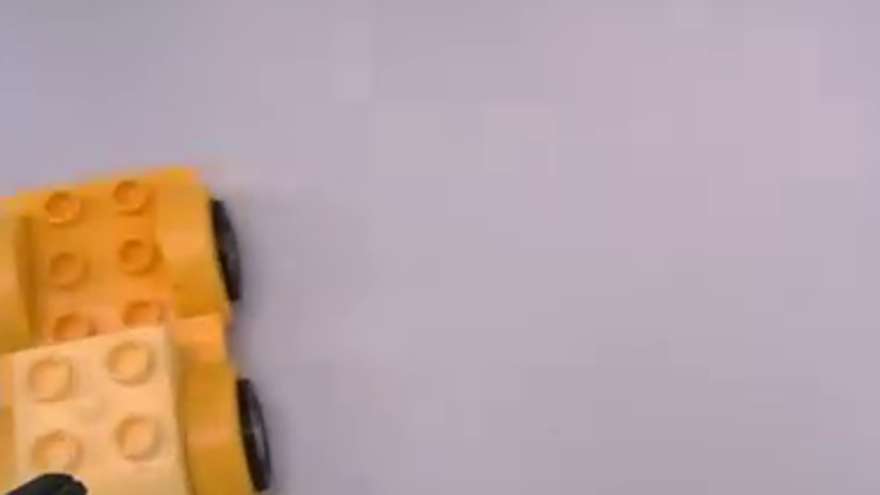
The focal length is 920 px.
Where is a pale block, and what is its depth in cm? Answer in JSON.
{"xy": [108, 435], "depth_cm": 18.7}
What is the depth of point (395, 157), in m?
0.266
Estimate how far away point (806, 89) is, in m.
0.296
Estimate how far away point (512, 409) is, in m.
0.240
